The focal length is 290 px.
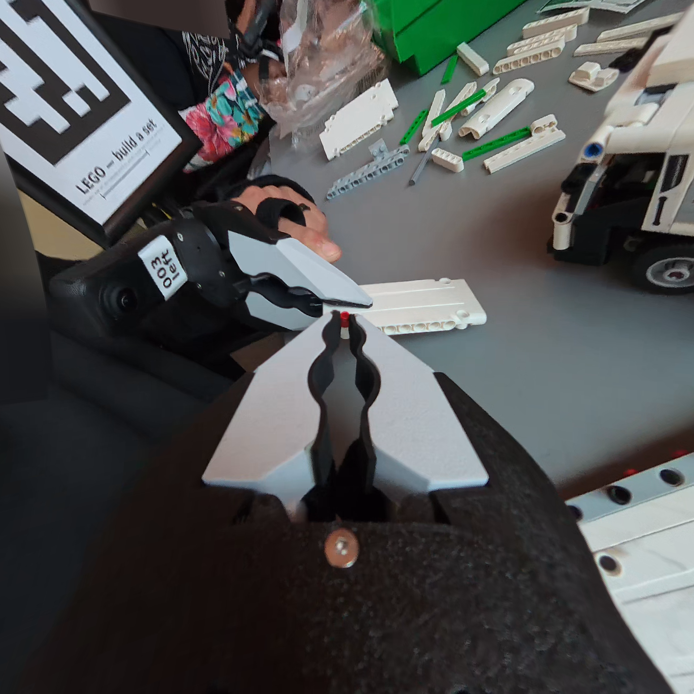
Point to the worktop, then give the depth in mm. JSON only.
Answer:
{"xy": [526, 338], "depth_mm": 153}

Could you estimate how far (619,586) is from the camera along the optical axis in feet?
0.310

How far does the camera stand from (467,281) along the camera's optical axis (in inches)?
7.36

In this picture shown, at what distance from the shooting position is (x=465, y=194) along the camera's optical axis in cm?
22.5

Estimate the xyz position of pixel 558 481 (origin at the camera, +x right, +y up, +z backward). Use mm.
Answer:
(87, -55, -120)

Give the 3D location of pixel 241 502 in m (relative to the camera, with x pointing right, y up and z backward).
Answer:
(-0.022, -0.032, -0.060)

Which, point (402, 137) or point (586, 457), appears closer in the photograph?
point (586, 457)

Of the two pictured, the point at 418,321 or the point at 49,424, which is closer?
the point at 418,321

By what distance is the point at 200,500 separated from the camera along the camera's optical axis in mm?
60

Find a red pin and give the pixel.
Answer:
[344, 317]

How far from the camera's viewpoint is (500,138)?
231 millimetres

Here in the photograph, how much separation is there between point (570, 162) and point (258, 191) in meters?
0.216

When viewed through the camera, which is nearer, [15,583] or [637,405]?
[637,405]

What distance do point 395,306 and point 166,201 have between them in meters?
0.486

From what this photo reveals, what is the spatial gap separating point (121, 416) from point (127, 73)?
473 mm

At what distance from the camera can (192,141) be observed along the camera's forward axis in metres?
0.474

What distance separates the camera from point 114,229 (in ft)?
1.303

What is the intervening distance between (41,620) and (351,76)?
57.1cm

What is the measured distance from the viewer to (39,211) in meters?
2.037
